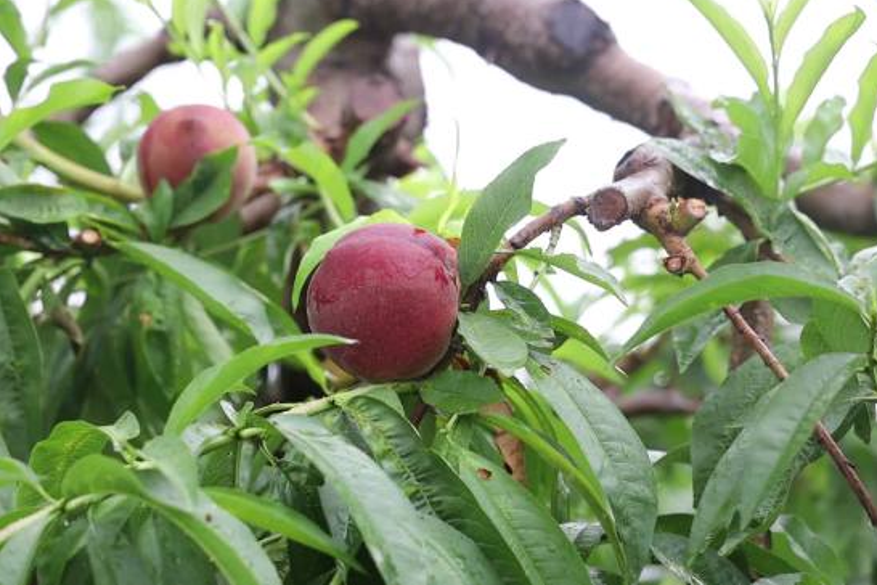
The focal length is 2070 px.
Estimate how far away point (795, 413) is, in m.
0.778
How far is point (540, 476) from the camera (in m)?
0.912
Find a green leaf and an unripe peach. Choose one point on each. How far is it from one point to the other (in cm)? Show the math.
Green leaf: at (736, 293), depth ≈ 80.6 cm
Unripe peach: at (386, 301), depth ≈ 84.4 cm
Difference across the image ≈ 13.6 cm
Depth difference = 84.4 - 80.6 = 3.8 cm
Straight-line distance = sqrt(difference across the image^2 + depth difference^2) = sqrt(13.6^2 + 3.8^2) = 14.1 cm
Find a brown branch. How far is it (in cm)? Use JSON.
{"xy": [524, 241], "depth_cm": 86.0}
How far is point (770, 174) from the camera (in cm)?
98.3
